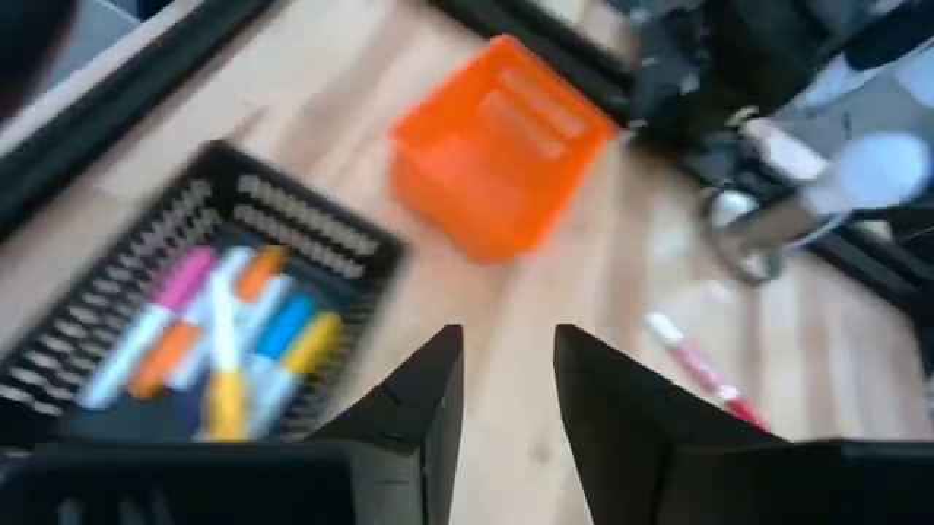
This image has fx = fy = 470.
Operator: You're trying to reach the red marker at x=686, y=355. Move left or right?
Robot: Right, that's it.
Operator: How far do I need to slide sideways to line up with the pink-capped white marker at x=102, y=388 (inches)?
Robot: Approximately 6.7 inches to the left.
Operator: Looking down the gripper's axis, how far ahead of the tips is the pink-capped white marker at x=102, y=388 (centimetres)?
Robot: Around 7.6 centimetres forward.
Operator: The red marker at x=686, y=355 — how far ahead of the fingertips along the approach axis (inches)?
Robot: Around 8.8 inches forward.
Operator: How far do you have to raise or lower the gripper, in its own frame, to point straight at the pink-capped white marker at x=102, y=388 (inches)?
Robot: Move 2.5 inches down.
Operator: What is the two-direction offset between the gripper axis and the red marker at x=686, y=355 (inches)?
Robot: It's 6.2 inches to the right and 5.2 inches down in the gripper's frame.
